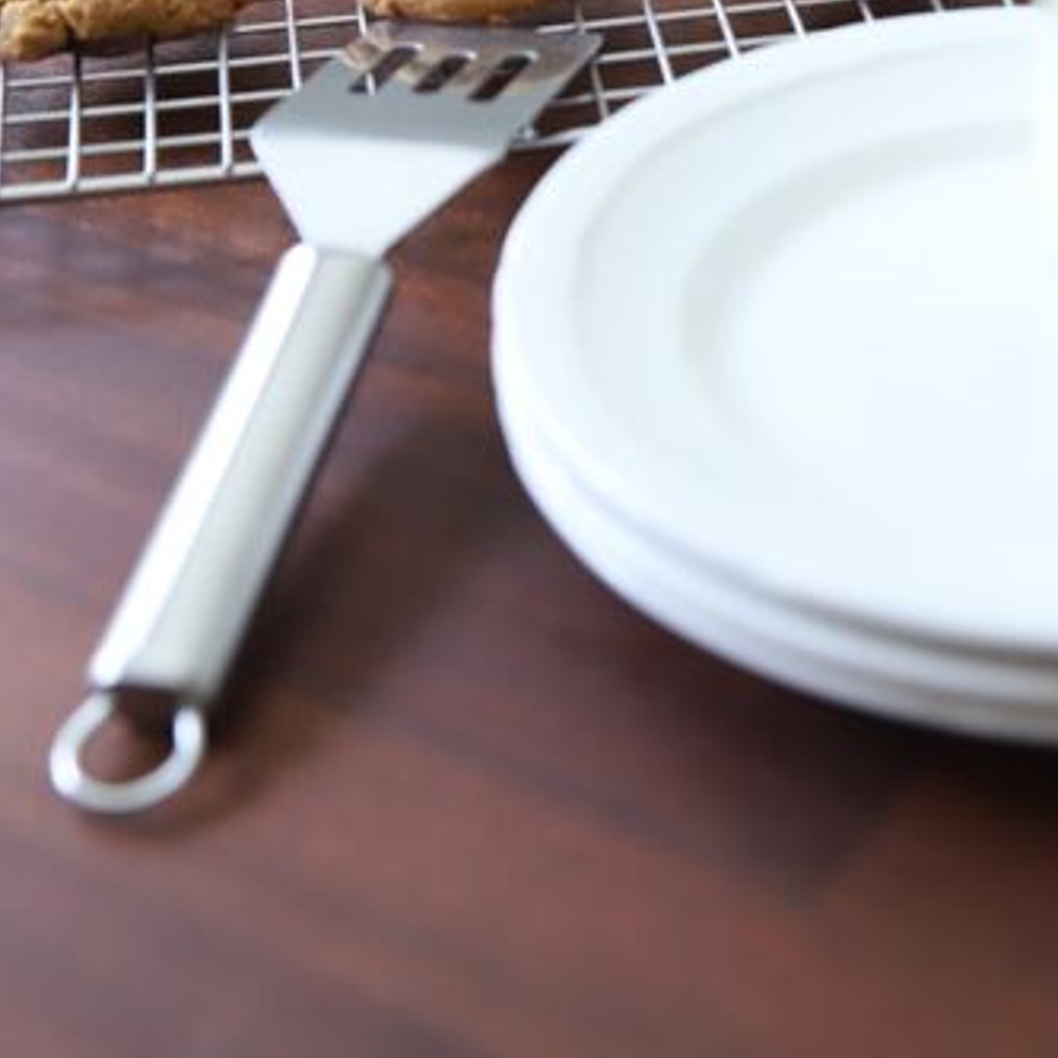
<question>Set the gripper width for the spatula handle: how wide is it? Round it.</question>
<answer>2 cm</answer>
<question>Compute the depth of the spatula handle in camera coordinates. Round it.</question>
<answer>68 cm</answer>
